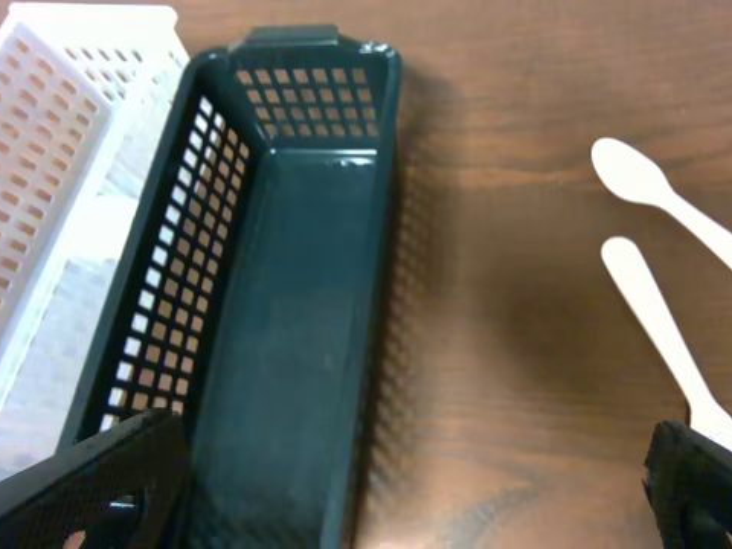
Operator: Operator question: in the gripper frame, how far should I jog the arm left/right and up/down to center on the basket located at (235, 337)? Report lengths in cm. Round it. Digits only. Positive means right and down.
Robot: -11, 10
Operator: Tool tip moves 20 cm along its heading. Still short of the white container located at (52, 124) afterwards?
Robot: Yep.
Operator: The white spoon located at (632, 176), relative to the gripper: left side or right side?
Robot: right
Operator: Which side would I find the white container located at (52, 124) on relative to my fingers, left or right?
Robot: left
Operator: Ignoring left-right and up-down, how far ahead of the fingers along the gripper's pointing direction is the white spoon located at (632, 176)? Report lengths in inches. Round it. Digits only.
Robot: 9
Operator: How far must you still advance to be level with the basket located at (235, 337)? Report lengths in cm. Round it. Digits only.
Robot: 19
